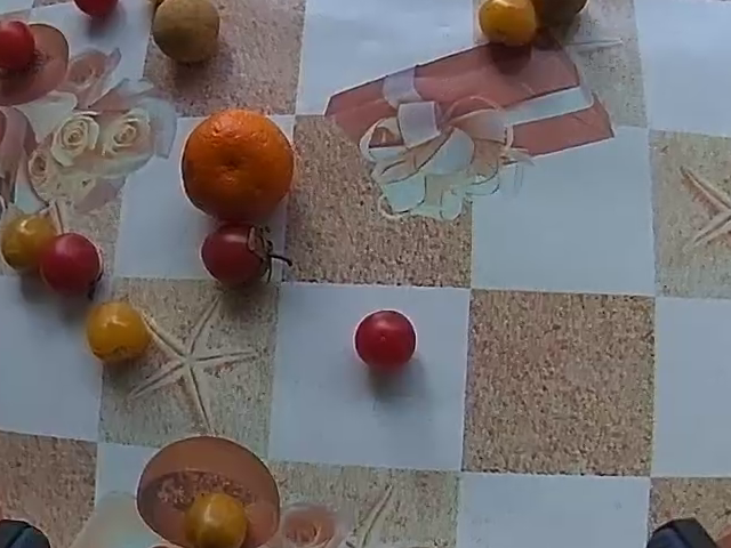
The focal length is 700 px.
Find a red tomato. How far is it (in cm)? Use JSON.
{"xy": [9, 45], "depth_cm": 26.3}
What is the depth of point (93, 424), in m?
0.25
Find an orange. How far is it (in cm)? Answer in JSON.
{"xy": [238, 158], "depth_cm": 22.3}
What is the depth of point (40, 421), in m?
0.25
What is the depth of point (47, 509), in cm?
24.8
